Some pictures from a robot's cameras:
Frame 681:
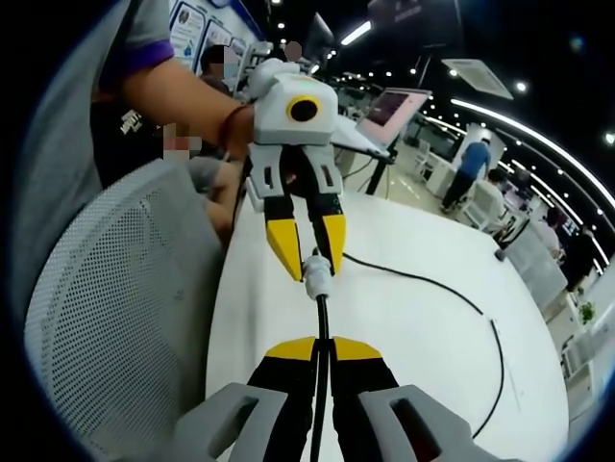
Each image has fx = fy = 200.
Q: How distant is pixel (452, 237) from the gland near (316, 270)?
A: approximately 0.68 m
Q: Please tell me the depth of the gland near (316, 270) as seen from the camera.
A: approximately 0.15 m
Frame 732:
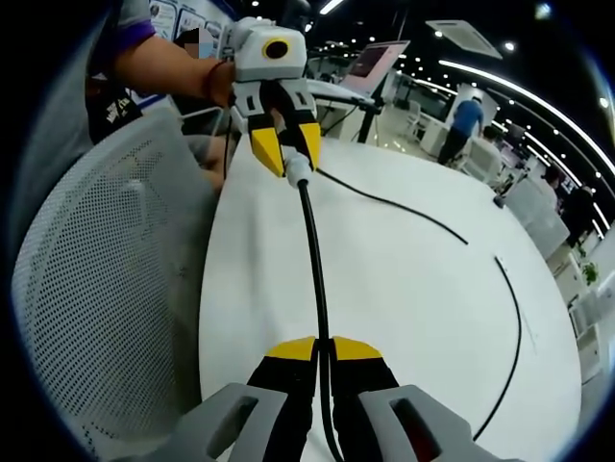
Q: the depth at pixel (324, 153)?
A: approximately 0.48 m
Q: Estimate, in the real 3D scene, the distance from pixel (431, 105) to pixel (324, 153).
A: approximately 5.96 m
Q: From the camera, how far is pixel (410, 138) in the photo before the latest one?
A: approximately 4.85 m
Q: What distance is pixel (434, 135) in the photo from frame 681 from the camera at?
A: approximately 4.54 m
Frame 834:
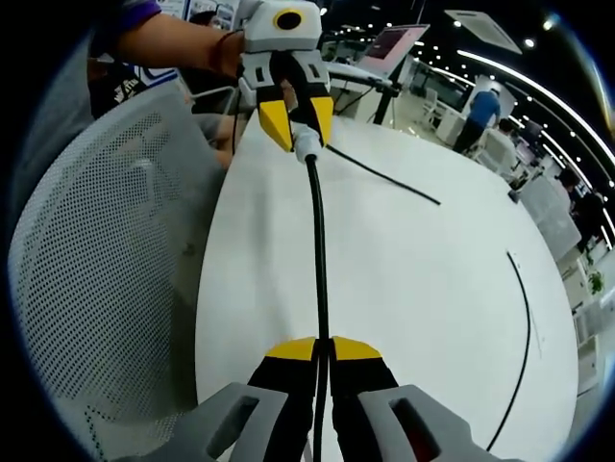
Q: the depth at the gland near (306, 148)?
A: approximately 0.14 m
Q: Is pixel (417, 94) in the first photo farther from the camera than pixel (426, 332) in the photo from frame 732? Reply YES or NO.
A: YES
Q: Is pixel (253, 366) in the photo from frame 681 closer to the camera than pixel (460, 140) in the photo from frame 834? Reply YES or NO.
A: YES
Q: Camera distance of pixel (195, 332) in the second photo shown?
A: approximately 0.18 m
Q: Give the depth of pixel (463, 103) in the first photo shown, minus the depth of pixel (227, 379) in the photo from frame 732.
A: 3.01 m
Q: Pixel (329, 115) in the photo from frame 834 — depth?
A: approximately 0.16 m
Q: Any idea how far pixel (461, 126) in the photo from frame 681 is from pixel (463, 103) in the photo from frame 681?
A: approximately 0.95 m
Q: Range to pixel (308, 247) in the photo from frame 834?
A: approximately 0.23 m
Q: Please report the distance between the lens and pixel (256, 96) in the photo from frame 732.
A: approximately 0.16 m
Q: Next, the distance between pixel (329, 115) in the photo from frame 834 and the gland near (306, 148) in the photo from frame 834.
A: approximately 0.05 m
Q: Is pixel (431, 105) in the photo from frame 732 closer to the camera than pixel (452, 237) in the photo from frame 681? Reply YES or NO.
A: NO
